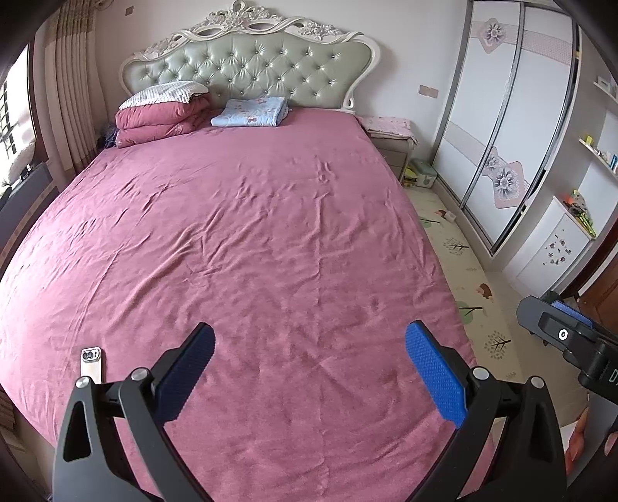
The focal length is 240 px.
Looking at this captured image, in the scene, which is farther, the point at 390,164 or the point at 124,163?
the point at 390,164

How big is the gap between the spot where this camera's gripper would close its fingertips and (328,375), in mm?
332

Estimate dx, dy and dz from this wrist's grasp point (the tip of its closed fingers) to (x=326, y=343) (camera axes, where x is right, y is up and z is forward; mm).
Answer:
(34, -134, 320)

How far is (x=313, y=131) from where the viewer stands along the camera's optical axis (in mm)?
1236

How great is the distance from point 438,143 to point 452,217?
78.8 centimetres

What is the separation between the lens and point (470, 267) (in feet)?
4.473

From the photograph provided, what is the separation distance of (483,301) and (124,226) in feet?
6.029

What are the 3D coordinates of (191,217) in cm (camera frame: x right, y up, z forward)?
(-36.9, 12.7, 67.1)

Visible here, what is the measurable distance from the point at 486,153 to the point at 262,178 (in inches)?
62.94

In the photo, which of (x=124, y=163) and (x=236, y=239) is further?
(x=124, y=163)

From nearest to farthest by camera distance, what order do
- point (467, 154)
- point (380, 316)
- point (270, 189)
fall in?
point (380, 316), point (270, 189), point (467, 154)

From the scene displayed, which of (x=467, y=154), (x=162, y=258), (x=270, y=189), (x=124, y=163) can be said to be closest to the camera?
(x=162, y=258)

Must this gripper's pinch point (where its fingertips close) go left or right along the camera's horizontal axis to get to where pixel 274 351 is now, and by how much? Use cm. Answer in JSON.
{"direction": "left", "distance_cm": 6.7}

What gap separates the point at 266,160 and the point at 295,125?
544 millimetres

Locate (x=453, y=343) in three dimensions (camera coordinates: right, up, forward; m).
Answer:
(0.341, -0.202, 0.463)

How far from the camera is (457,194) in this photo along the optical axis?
1.677 meters

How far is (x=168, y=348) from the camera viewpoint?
1.319 feet

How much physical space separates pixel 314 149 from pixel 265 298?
2.731ft

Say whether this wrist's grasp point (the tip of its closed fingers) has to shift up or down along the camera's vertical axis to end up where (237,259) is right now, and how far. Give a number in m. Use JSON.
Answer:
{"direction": "up", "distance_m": 0.031}

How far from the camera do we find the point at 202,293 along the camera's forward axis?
0.503 m

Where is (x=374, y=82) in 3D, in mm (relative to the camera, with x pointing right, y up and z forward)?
(526, 1436, 1505)

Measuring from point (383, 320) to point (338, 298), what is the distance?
0.367ft

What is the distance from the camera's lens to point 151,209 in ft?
2.265

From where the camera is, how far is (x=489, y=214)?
1.333 meters

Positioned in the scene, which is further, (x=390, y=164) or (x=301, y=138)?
(x=390, y=164)

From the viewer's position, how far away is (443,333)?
48.1cm

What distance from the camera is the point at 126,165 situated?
3.142 feet
